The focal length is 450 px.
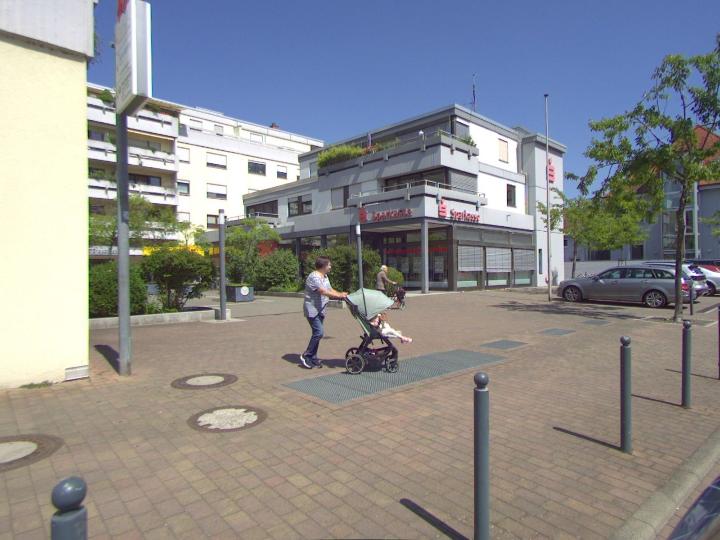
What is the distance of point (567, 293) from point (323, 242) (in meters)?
13.6

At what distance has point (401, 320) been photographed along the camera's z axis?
463 inches

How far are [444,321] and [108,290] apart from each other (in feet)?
27.8

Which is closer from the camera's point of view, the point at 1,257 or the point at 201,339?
the point at 1,257

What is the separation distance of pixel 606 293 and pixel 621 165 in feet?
19.0

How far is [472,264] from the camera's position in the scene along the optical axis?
23.1 meters

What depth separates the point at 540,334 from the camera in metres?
9.60

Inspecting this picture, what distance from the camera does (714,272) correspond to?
2084 centimetres

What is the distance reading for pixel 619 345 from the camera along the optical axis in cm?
816

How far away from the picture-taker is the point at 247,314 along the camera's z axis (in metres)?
14.2

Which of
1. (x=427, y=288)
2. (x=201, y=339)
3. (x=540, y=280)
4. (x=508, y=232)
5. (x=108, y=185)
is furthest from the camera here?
(x=108, y=185)

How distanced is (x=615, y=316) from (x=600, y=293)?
4428mm

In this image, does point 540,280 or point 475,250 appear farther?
point 540,280

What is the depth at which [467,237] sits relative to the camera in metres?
23.0

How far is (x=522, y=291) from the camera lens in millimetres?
21840

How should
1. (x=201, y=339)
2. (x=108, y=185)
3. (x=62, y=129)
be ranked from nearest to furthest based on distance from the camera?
(x=62, y=129), (x=201, y=339), (x=108, y=185)

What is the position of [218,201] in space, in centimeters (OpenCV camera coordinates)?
(-1274, -595, 4050)

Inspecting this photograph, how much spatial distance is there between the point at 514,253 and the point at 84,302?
24.9m

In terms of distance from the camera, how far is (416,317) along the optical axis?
12372mm

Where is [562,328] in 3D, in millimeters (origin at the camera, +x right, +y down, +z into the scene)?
(4746, 1311, 10443)

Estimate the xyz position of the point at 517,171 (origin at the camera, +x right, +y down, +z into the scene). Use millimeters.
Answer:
(9865, -5922, 27750)

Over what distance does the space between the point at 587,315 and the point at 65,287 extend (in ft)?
42.1
